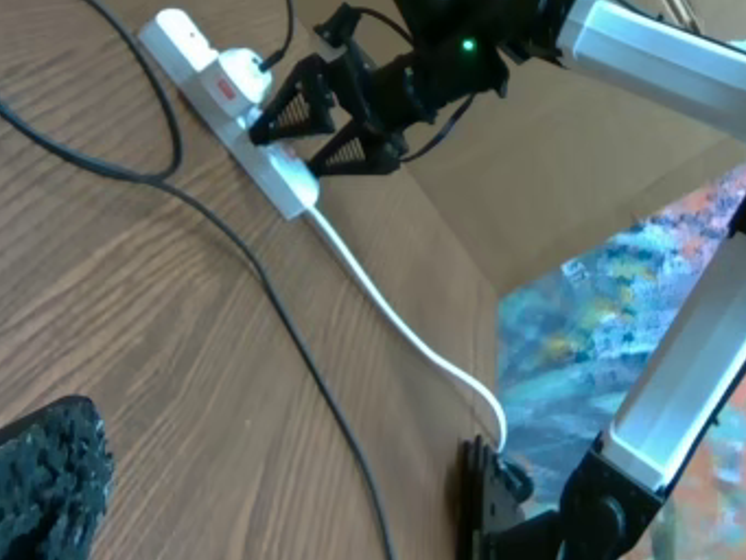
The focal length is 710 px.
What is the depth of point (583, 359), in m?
1.158
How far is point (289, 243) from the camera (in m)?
0.620
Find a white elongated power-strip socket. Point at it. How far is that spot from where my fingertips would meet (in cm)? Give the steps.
Where the fingertips would meet: at (449, 436), depth ≈ 9.5 cm
White elongated power-strip socket: at (219, 77), depth ≈ 57.6 cm
Forward = object depth − fingertip depth = 57.6 − 9.5 = 48.1 cm
Right of the fingertips ≈ -19.2 cm
Down from the fingertips ≈ -12.1 cm
Straight-line distance = √(forward² + right² + down²) = √(48.1² + (-19.2)² + (-12.1)²) = 53.2 cm
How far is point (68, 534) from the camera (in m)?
0.086
